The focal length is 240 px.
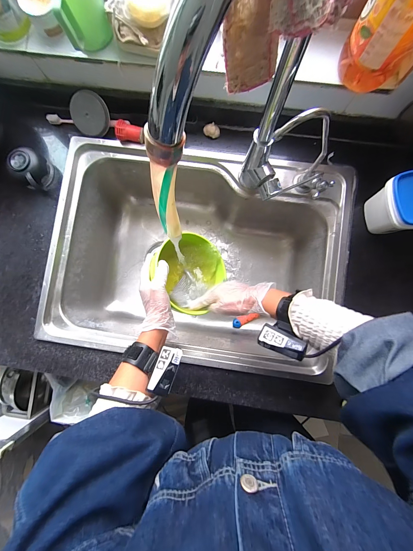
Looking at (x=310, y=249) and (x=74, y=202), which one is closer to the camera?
(x=74, y=202)

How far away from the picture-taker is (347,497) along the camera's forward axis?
178 millimetres

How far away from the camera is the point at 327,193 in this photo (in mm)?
501

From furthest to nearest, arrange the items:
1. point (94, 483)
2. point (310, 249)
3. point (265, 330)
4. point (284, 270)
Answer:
point (284, 270)
point (310, 249)
point (265, 330)
point (94, 483)

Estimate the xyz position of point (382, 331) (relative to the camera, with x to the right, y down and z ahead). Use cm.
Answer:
(20.3, 6.4, 27.7)

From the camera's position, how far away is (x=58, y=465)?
25.8 centimetres

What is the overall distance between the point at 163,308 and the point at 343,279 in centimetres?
36.0

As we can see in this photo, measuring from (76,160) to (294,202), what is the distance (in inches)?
19.15

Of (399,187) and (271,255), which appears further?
(271,255)

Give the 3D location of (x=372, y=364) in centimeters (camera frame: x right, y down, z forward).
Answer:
(19.2, 10.2, 27.6)

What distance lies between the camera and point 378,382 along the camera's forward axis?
267mm

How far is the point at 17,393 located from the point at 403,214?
3.217ft

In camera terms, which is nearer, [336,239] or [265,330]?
[265,330]

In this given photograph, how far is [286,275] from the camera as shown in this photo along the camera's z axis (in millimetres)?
674

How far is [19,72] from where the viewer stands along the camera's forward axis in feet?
1.586

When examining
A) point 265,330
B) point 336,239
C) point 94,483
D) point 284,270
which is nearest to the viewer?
point 94,483

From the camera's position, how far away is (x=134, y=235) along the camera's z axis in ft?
2.389

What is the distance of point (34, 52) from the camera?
17.04 inches

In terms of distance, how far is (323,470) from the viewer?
0.200 meters

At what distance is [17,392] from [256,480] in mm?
726

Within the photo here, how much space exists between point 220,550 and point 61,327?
47.1cm

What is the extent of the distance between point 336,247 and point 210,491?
0.458 meters

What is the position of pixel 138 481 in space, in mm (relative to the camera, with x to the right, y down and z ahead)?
(-73, 218, 254)
